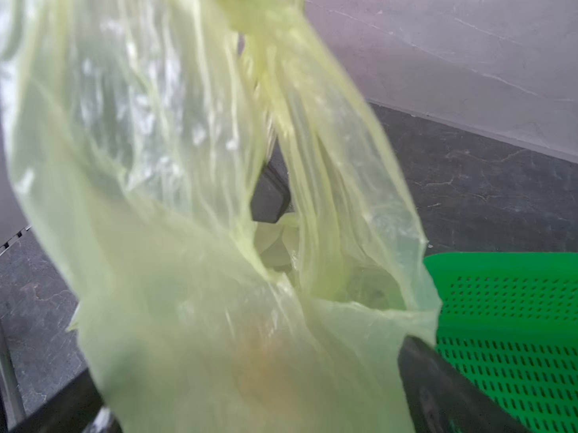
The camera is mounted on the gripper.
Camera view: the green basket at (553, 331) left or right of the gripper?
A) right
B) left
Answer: A
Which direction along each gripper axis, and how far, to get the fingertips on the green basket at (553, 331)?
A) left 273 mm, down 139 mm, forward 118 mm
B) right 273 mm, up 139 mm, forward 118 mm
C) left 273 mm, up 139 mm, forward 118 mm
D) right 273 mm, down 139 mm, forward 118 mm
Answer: D
